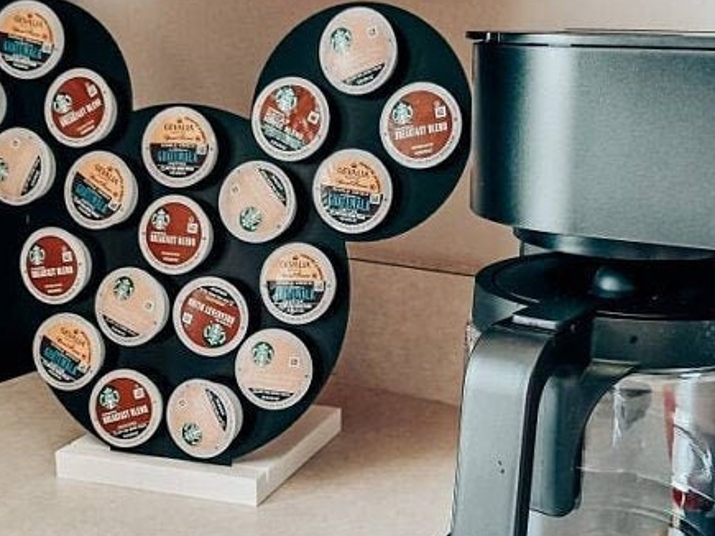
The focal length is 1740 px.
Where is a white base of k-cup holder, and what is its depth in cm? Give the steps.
Pixel: (204, 475)
Edge pixels: (59, 479), (339, 429)
Span in the image = √((339 − 59)² + (479 − 429)²) = 284 px
True span ≈ 16.5 cm
Distance = focal length × true span / span in the image = 1740 × 16.5 / 284 = 101.1 cm
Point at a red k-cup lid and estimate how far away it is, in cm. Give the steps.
Pixel: (421, 125)
Edge pixels: (410, 168), (431, 83)
Span in the image = √((431 − 410)² + (168 − 83)²) = 88 px
True span ≈ 4.9 cm
Distance = focal length × true span / span in the image = 1740 × 4.9 / 88 = 96.9 cm
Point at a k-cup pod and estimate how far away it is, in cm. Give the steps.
Pixel: (359, 51)
Edge pixels: (355, 94), (360, 5)
Span in the image = √((360 − 355)² + (94 − 5)²) = 89 px
True span ≈ 5.0 cm
Distance = focal length × true span / span in the image = 1740 × 5.0 / 89 = 97.8 cm
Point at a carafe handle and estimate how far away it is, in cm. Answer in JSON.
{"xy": [507, 448], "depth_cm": 73.4}
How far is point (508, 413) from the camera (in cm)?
73.2
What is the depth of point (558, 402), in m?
0.76
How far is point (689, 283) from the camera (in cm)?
83.4
